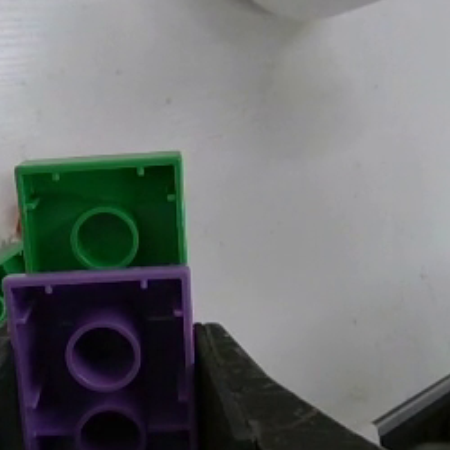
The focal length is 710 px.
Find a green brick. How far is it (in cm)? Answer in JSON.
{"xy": [110, 211], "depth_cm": 13.4}
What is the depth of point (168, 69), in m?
0.397
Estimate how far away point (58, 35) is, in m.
0.355
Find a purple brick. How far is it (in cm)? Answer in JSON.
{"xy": [103, 339], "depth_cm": 13.2}
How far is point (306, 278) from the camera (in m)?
0.461
